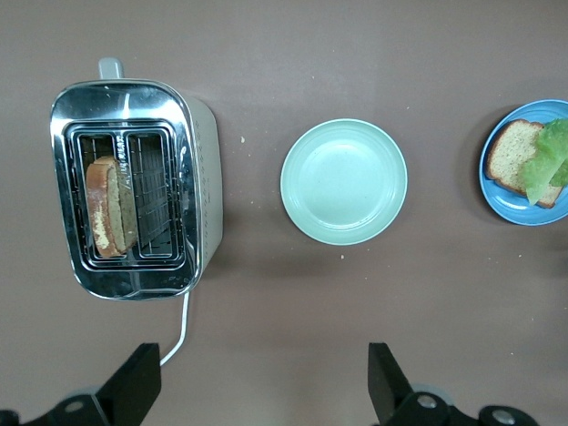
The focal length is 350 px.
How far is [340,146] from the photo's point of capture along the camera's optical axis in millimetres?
556

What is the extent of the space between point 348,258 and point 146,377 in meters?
0.496

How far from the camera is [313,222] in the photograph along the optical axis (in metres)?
0.578

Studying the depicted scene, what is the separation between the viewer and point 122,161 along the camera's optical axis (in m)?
0.383

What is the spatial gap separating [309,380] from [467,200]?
0.429 m

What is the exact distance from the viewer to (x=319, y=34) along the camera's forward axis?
1.736 feet

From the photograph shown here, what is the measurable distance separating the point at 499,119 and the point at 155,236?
1.800 feet

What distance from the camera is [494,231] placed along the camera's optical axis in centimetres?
59.8

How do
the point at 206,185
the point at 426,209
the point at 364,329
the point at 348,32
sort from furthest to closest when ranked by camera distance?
the point at 364,329, the point at 426,209, the point at 348,32, the point at 206,185

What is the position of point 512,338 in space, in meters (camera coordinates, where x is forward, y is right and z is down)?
(0.640, 0.422, 0.232)

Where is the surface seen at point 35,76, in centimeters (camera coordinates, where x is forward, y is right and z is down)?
(53.5, -37.5, -20.6)

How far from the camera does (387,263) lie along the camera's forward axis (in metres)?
0.607

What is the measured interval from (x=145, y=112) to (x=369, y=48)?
0.351 metres

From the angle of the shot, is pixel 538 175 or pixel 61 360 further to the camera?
pixel 61 360

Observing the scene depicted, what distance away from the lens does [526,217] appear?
0.578 m

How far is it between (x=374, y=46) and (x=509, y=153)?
26.9 cm

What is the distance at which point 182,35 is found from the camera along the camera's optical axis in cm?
52.7

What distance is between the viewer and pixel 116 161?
14.96 inches

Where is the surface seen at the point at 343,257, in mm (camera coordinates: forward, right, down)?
(603, 102, 76)

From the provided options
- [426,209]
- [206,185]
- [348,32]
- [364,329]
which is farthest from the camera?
[364,329]

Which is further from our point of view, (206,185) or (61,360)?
(61,360)

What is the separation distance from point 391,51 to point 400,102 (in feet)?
0.253
